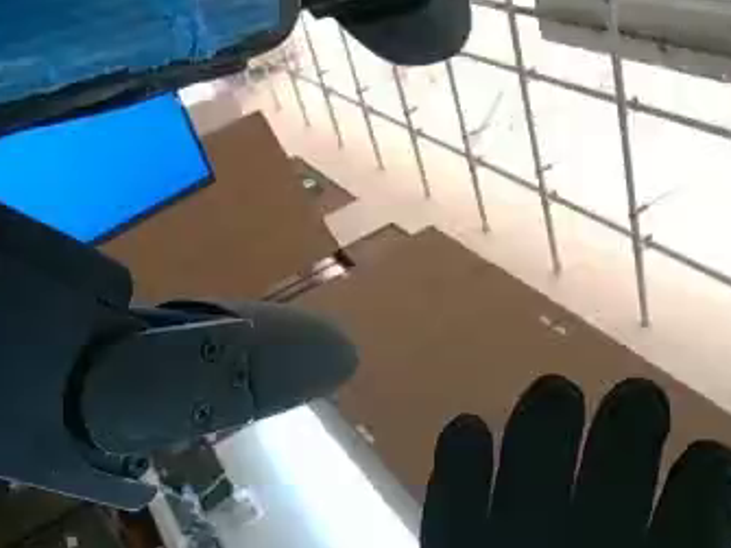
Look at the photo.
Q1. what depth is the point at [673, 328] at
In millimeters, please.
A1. 3437 mm.

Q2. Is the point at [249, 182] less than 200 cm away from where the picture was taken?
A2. No.

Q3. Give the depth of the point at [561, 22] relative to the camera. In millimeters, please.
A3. 3337 mm.

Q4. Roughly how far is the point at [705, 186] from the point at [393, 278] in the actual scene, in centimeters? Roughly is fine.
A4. 133 cm.

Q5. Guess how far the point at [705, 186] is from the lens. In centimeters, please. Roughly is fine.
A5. 313 cm.

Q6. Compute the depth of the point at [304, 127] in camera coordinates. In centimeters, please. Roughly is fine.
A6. 547 cm.

